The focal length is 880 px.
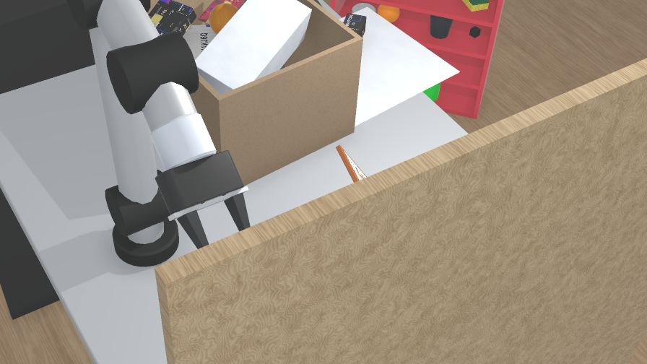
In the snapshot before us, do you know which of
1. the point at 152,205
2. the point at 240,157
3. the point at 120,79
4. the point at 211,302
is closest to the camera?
the point at 211,302

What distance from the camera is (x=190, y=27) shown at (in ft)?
5.566

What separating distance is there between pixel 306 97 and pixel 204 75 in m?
0.183

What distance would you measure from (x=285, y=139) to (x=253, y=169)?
7.9cm

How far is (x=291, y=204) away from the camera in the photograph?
156.0 centimetres

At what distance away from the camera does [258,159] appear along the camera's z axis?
156.7 cm

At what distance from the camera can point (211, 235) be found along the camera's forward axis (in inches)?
59.04

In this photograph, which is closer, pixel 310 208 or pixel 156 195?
pixel 310 208

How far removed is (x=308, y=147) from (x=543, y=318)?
60.4 centimetres

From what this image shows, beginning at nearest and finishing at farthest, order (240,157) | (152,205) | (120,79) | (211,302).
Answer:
(211,302)
(120,79)
(152,205)
(240,157)

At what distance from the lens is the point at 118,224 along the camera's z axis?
140.9 centimetres

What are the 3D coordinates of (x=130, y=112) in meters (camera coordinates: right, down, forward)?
(-0.241, -0.087, 1.102)

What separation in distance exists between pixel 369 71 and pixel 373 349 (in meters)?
0.969

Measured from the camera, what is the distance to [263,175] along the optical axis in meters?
1.605

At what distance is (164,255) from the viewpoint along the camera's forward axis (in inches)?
56.72

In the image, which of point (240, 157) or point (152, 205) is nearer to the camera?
point (152, 205)

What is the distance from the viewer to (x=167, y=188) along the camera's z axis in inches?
42.01

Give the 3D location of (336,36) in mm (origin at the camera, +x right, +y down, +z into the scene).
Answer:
(23, -263, 1598)

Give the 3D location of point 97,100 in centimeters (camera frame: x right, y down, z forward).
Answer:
(-44.4, -15.9, 173.4)

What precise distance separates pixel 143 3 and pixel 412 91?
2.542 feet

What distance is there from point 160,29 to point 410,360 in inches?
33.92

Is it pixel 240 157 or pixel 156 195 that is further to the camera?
pixel 240 157

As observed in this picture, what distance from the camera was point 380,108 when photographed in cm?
175.9
